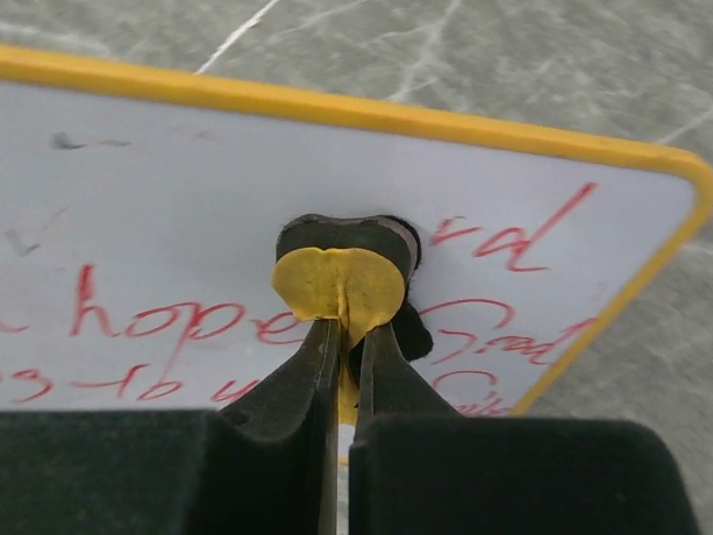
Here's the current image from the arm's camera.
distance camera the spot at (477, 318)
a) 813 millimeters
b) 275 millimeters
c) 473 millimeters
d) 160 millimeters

d) 160 millimeters

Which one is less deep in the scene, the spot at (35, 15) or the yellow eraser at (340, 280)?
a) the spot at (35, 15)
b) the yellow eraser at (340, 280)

b) the yellow eraser at (340, 280)

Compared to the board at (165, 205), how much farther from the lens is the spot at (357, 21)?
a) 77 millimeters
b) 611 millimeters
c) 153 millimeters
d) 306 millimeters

c) 153 millimeters

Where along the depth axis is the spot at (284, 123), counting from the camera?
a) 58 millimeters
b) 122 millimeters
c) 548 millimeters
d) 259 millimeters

b) 122 millimeters

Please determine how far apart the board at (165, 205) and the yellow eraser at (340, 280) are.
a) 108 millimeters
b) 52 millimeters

b) 52 millimeters

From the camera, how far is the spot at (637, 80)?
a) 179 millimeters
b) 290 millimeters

b) 290 millimeters

